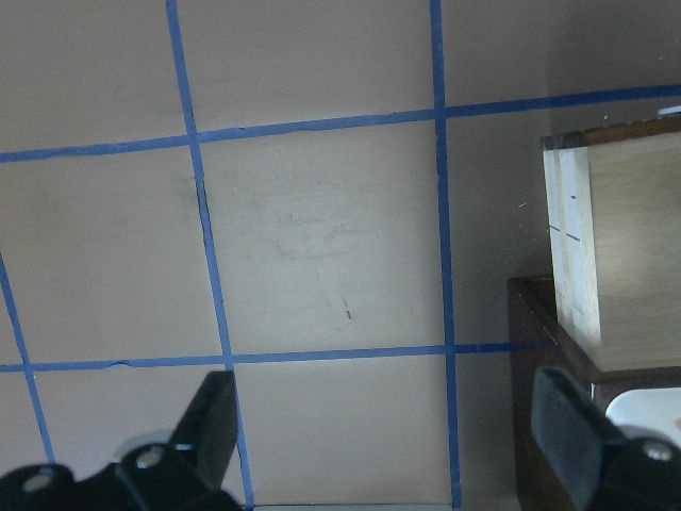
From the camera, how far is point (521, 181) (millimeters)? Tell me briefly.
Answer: Roughly 468 mm.
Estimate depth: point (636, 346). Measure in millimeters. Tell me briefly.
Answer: Roughly 362 mm from the viewpoint.
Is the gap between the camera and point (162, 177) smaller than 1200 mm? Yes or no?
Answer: yes
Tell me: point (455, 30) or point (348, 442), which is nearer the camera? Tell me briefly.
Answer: Pretty sure it's point (455, 30).
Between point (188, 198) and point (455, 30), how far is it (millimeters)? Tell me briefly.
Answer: Around 299 mm, point to point.
